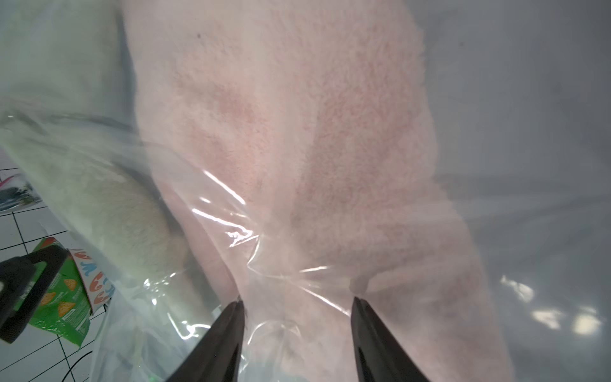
Looking at this photo, is the spot at pixel (x=510, y=116) farther from the camera than the spot at pixel (x=221, y=127)? Yes or no? no
I want to know how far the spot at pixel (x=481, y=89) is from the camera. Measure in cm. 7.3
Work out how far the spot at pixel (x=234, y=156) is from the camera's viewpoint. Measure in cm. 10.0
